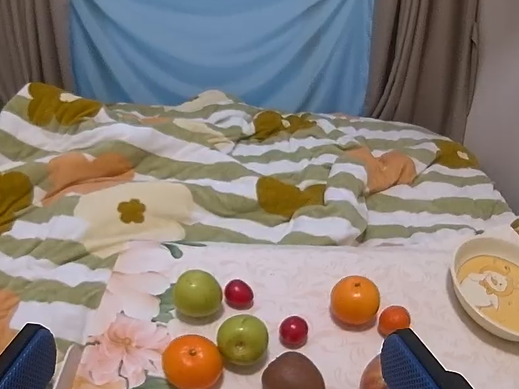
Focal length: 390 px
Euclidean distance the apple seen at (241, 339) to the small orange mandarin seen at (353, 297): 13.5 cm
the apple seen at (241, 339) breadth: 5.1 cm
